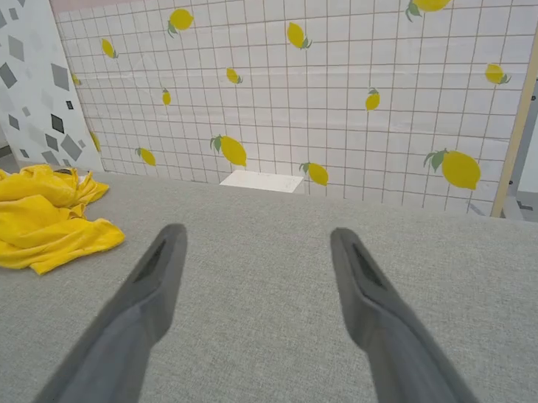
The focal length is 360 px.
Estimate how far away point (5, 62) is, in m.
1.29
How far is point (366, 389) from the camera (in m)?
0.22
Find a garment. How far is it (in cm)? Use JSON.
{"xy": [33, 230], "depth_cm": 36.8}
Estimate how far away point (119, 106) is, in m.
1.16
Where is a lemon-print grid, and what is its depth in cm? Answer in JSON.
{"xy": [298, 120], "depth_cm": 92.5}
